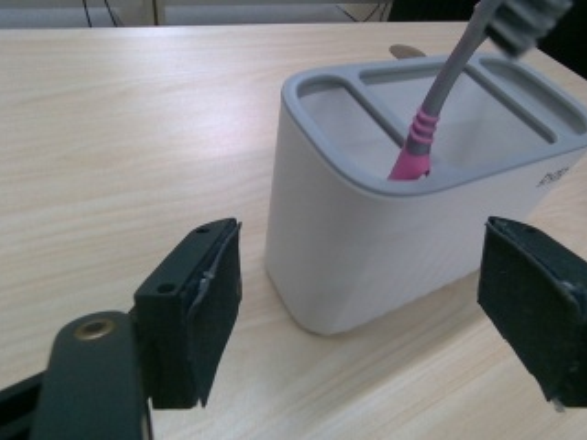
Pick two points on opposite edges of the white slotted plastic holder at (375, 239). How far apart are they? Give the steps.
Real span ≈ 16.5 cm
Edge pixels: (268, 223), (577, 101)
Span in pixels = √((577 - 268)² + (223 - 101)²) = 332 px
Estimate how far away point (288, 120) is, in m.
0.147
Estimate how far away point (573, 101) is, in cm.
19.9
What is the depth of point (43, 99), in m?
0.288
